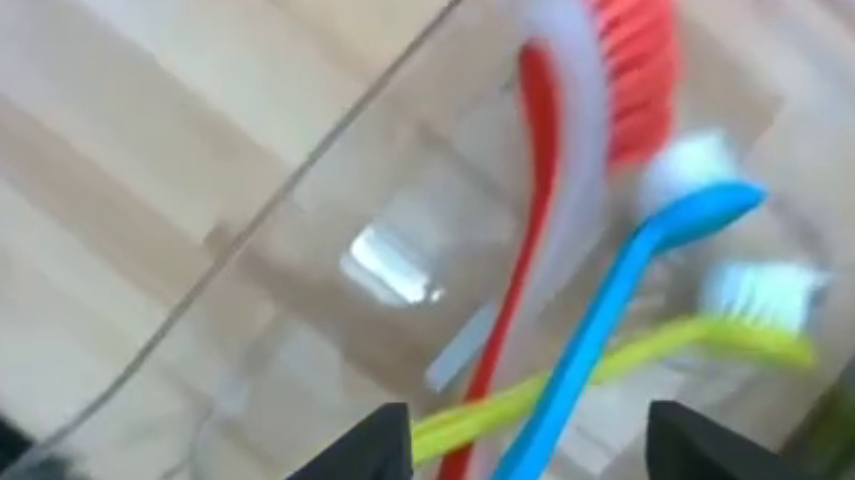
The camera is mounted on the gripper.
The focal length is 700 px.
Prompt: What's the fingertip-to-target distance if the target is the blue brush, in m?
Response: About 0.138 m.

